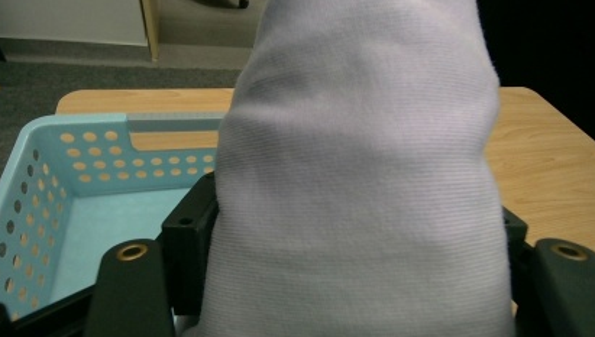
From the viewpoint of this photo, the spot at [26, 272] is 20 cm away.
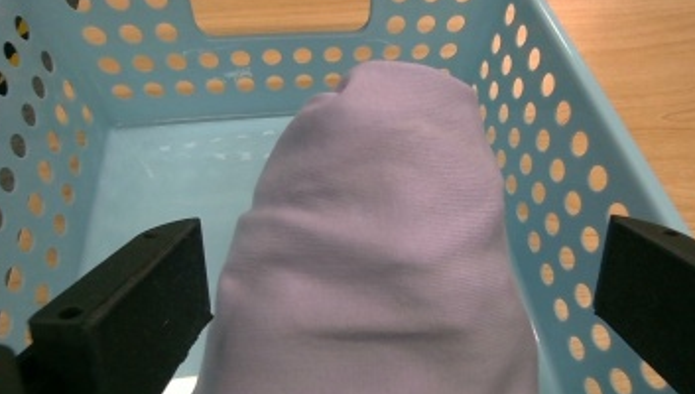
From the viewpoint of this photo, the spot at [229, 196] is 21 cm away.
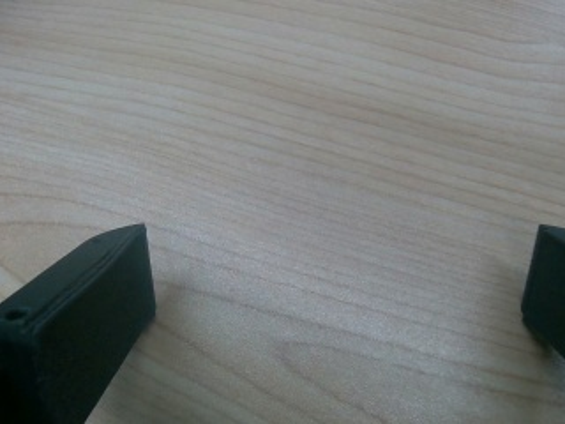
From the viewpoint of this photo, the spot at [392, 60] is 13 cm away.
